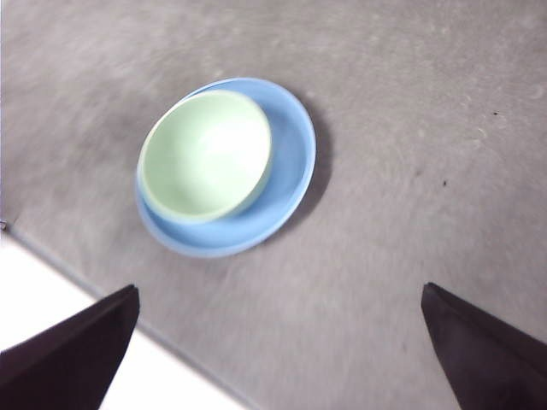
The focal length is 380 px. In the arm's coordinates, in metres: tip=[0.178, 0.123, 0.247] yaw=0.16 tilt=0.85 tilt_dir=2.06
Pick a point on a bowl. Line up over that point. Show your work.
Bowl: at (206, 155)
Going straight down, the gripper lands at: (373, 345)
Error right in the image ≈ -0.157 m
Error up in the image ≈ 0.195 m
Image right, in the arm's axes = (cos(yaw), sin(yaw)) = (cos(0.16), sin(0.16)) = (0.987, 0.159)
Image up, in the arm's axes = (-sin(yaw), cos(yaw)) = (-0.159, 0.987)
Move = error right * image right + error up * image up = -0.157 * (0.987, 0.159) + 0.195 * (-0.159, 0.987) = (-0.186, 0.168) m
Goal = tip + move = (0.178, 0.123) + (-0.186, 0.168) = (-0.008, 0.291) m
Distance to move = sqrt((-0.186)^2 + 0.168^2) = 0.251 m
Lined up before moving (within 0.02 m)? 0.251 >= 0.02, so no
